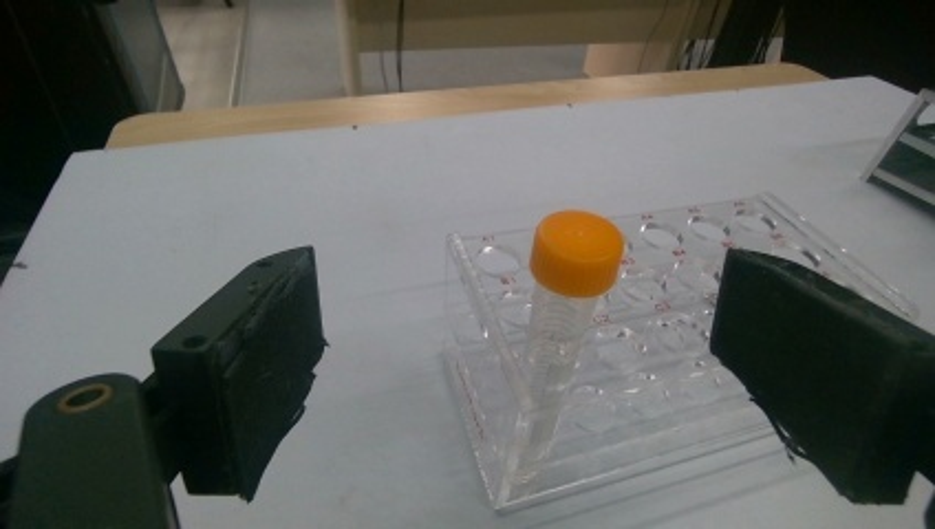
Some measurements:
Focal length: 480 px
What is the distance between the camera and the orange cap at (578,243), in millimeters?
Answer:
110 millimeters
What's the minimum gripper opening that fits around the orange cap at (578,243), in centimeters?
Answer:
1.9 centimeters
